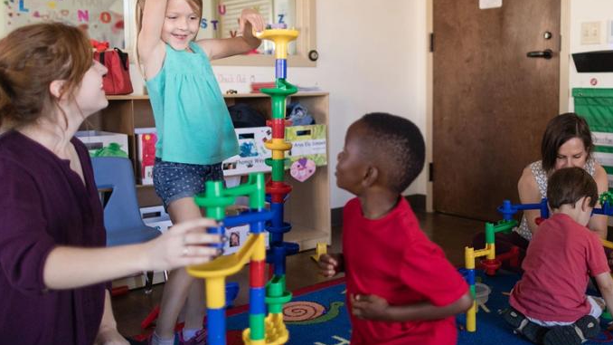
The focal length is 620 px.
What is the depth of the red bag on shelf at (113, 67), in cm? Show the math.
Edge pixels: (105, 42), (115, 95)
True size ~ 25.0 cm
Size in the image = sqrt((115 - 105)**2 + (95 - 42)**2) = 54 px
Depth = focal length * true size / size in the image = 620 * 25.0 / 54 = 287.0 cm
